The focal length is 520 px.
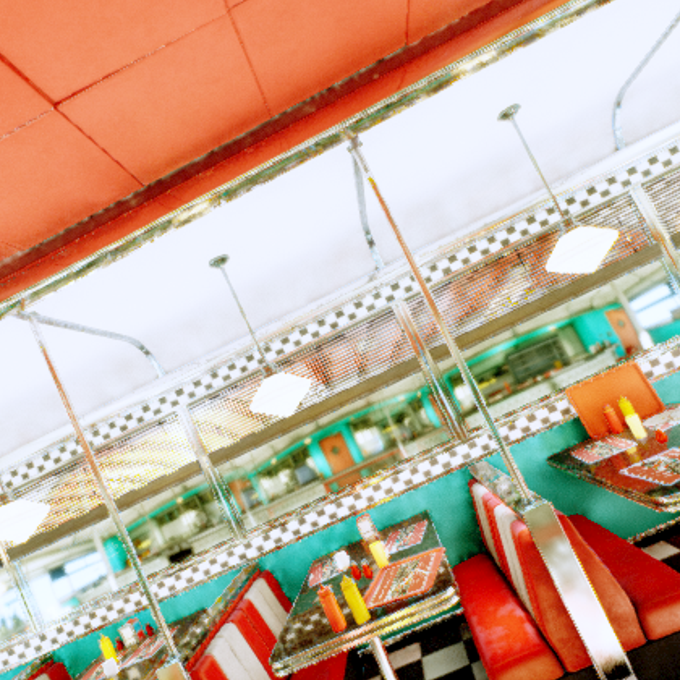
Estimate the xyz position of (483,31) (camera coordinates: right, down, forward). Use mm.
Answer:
(609, -1307, 2376)

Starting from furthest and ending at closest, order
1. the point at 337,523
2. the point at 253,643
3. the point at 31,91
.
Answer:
the point at 337,523, the point at 253,643, the point at 31,91

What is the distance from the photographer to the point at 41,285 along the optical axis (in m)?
2.44

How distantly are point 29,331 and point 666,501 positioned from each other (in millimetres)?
3492

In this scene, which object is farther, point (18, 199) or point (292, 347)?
point (292, 347)

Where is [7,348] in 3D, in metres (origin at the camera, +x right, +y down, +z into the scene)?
(-2.05, 0.07, 3.13)

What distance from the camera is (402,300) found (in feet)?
13.9

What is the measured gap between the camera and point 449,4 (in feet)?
7.56

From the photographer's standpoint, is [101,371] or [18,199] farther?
[101,371]

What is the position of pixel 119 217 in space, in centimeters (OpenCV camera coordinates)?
(-103, -56, 244)

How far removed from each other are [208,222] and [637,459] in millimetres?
2795

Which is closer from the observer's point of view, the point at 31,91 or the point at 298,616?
the point at 31,91

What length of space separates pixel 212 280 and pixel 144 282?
58cm

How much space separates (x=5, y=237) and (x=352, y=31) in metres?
1.73

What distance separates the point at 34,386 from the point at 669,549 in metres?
4.94

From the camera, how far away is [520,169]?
411cm

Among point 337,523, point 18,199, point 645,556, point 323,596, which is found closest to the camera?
point 18,199

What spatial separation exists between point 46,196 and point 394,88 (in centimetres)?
156

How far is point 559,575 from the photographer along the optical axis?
2367mm

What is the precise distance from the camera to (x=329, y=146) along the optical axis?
2.49 m

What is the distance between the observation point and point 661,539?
3.87 metres

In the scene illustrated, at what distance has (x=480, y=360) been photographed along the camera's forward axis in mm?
4180
